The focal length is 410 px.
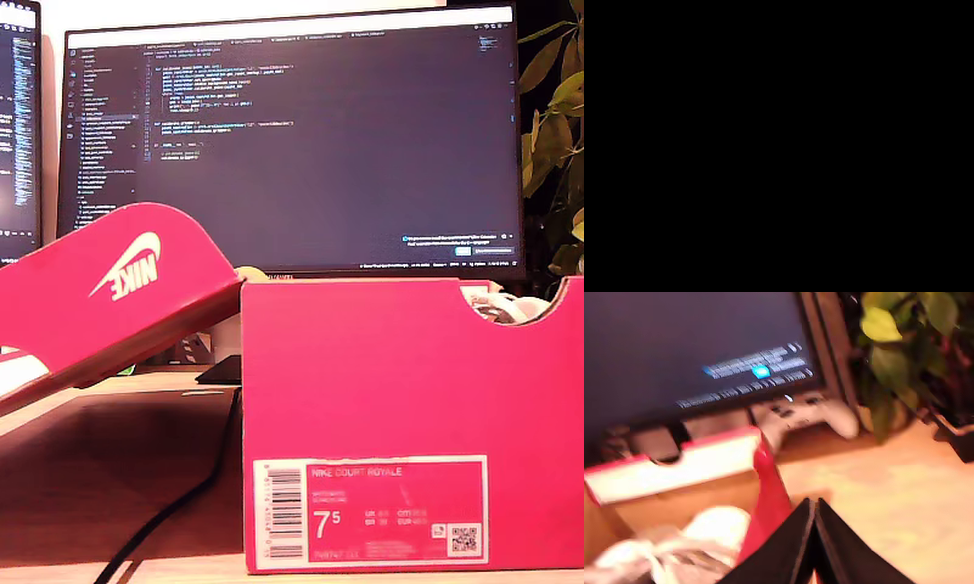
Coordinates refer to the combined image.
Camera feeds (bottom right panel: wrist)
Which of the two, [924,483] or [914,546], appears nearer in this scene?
[914,546]

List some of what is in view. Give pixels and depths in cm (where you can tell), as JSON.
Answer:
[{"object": "box", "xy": [767, 494]}, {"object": "potted plant", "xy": [945, 324], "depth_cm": 35.4}]

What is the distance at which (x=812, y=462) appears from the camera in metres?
0.547

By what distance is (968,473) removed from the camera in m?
0.410

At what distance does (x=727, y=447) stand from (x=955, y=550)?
0.748 feet

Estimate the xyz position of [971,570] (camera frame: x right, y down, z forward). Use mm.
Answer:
(146, 100, 305)

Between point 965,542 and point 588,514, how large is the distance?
38.2cm

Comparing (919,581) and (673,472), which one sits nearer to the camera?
(919,581)

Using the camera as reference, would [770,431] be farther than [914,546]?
Yes

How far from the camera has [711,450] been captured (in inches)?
16.35

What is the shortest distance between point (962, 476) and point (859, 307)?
235 mm

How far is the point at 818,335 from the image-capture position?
438 millimetres

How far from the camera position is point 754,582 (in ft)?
0.273

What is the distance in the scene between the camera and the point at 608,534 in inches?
18.87

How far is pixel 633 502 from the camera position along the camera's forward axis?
0.461 m

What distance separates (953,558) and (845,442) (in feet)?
0.868

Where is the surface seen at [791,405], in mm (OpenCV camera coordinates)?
(19, -51, 625)

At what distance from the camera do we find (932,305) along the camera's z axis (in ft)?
1.164
